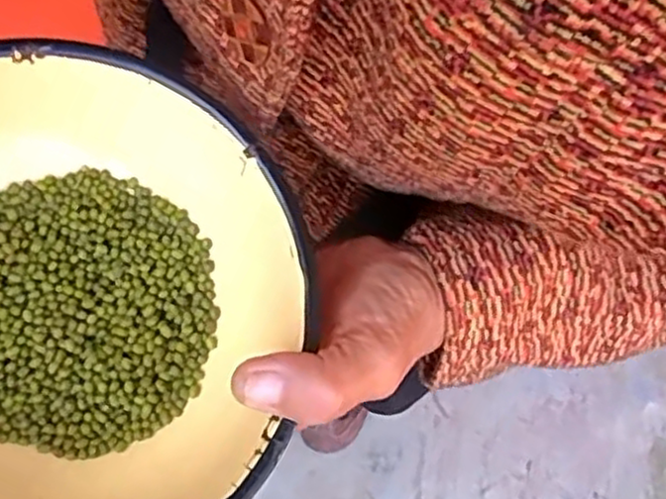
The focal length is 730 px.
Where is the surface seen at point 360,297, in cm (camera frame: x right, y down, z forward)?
(0.9, 1.8, 26.6)

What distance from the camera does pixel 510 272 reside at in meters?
0.284

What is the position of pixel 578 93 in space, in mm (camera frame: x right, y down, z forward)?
(62, -40, 196)

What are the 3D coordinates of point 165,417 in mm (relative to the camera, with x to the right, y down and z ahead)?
(-65, 64, 274)

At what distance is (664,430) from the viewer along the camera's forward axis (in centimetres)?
119.3

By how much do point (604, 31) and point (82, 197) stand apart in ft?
0.653

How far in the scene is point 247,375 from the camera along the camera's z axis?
0.228 metres

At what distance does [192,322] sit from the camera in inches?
11.19

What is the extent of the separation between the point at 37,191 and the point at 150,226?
1.82 inches

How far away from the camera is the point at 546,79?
193mm

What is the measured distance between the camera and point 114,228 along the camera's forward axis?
28.8 cm

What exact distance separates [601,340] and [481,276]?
2.69 inches

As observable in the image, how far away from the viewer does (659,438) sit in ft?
3.904

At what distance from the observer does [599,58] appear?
0.181m

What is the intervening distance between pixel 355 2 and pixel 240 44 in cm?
5.1

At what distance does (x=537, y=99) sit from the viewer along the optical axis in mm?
201

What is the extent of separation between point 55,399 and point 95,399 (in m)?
0.015
